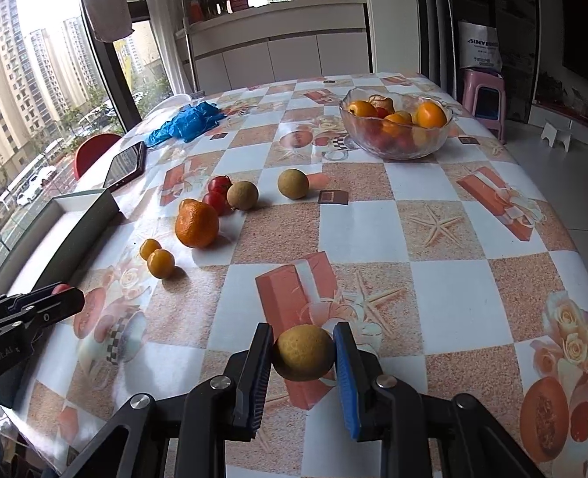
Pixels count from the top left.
Q: So how far away from us is the surface at 143,102 in this picture?
A: About 1293 millimetres.
Q: Say how much deeper the surface at 257,41 sits than the surface at 202,111.
A: About 827 millimetres.
Q: Which one is deeper in the image, the surface at 261,383 or the surface at 418,211?
A: The surface at 418,211.
Q: Q: distance between the surface at 202,111 and the surface at 143,102?
A: About 1262 millimetres.
Q: Which sits further from the lens, the surface at 146,64 or the surface at 75,293?
A: The surface at 146,64.
Q: Estimate how far the surface at 418,211 lies from the surface at 75,293 in the physical scene.
A: About 274 millimetres.
